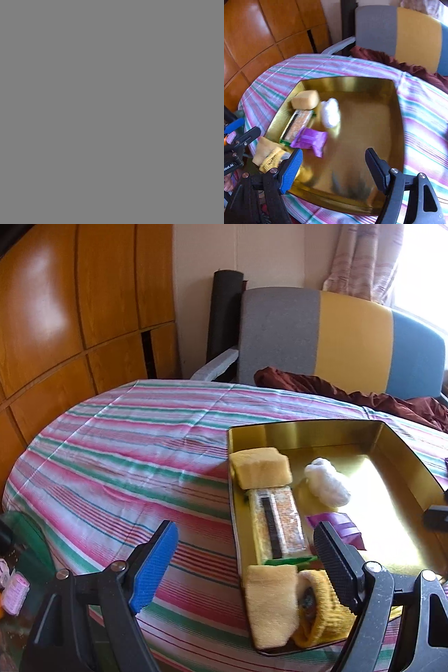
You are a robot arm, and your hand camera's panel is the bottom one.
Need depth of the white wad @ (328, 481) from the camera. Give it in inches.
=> 9.3in
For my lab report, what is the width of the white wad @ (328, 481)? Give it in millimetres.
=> 43mm
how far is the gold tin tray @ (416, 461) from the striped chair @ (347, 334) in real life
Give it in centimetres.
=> 81.4cm
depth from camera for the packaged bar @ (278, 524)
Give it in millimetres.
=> 208mm
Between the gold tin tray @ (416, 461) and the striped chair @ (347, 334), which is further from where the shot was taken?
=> The striped chair
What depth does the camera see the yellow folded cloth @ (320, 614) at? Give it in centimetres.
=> 10.7cm
